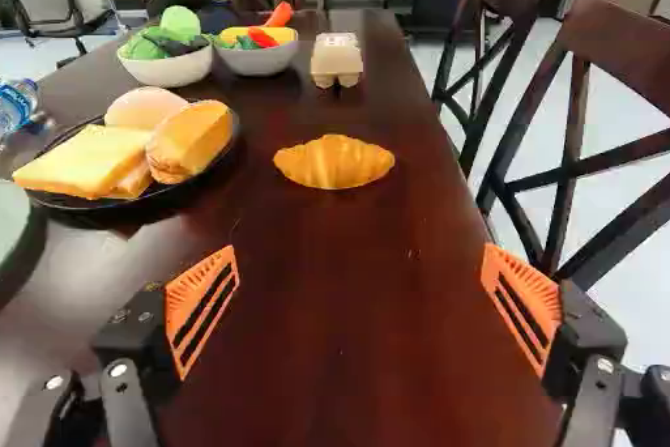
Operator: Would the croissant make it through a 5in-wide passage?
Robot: Yes.
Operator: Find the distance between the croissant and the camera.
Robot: Approximately 14.0in.
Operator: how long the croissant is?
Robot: Approximately 5.8in.
